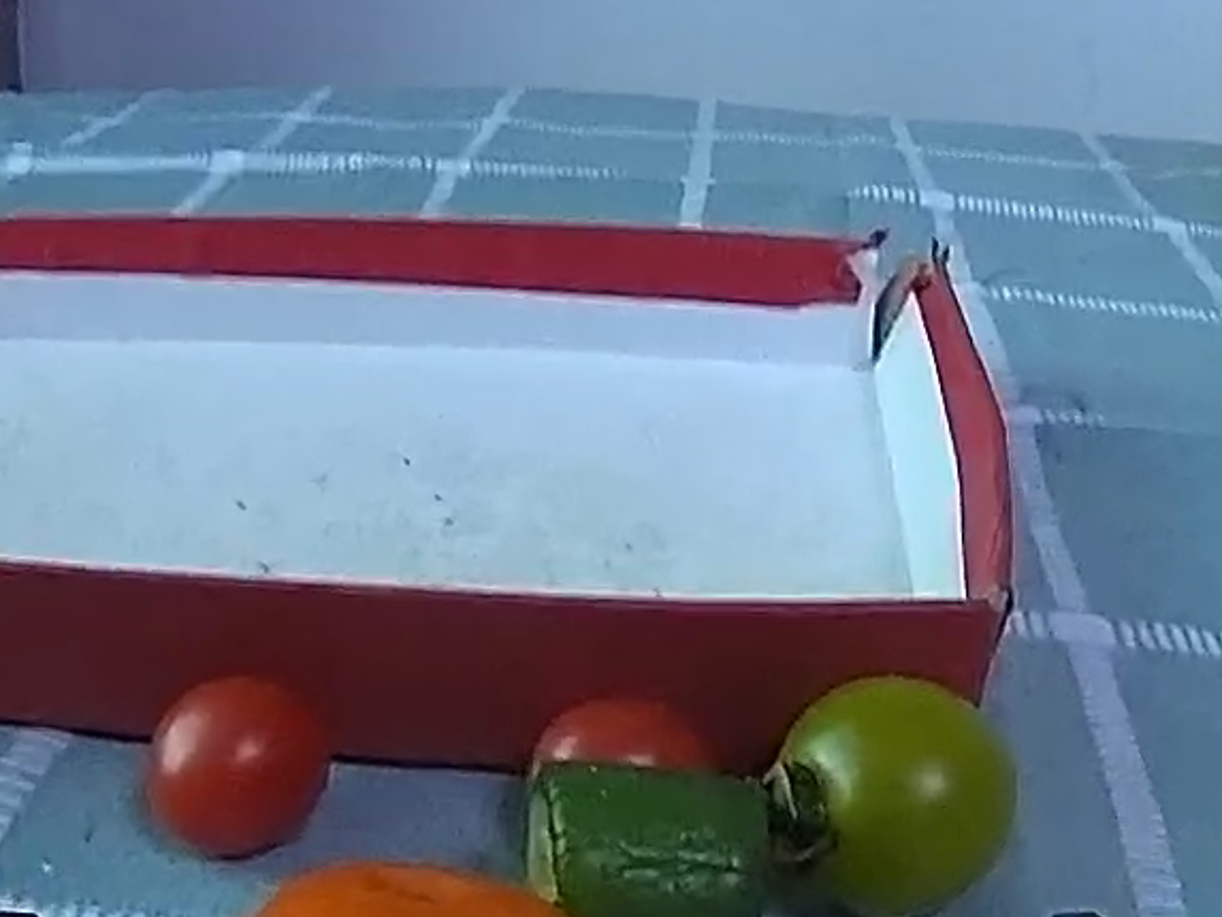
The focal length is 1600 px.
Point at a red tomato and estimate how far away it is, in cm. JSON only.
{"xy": [239, 764], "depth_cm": 22.0}
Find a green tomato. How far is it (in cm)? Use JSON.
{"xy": [896, 796], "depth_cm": 20.2}
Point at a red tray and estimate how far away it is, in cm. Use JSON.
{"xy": [352, 653], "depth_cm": 23.2}
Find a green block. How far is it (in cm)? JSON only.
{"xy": [651, 881], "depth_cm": 18.3}
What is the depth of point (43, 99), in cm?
72.6
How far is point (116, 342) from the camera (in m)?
0.403
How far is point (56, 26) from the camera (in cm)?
136.7
